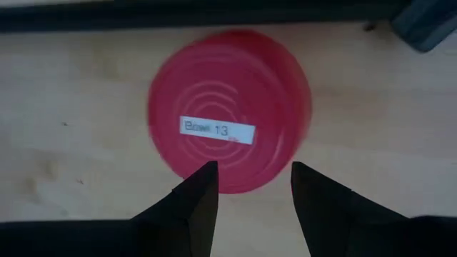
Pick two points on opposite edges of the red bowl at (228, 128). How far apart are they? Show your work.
Actual size: about 9.5 cm
Opposite edges: (161, 67), (295, 150)
Apparent size = sqrt((295 - 161)^2 + (150 - 67)^2) = 158 px
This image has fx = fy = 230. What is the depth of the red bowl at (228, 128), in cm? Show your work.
Depth = focal length * actual size / apparent size = 230 * 9.5 / 158 = 13.8 cm
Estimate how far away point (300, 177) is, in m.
0.087
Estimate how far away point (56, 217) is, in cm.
31.2
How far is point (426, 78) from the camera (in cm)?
14.0
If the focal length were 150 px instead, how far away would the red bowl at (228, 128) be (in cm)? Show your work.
Depth = focal length * actual size / apparent size = 150 * 9.5 / 158 = 9.0 cm
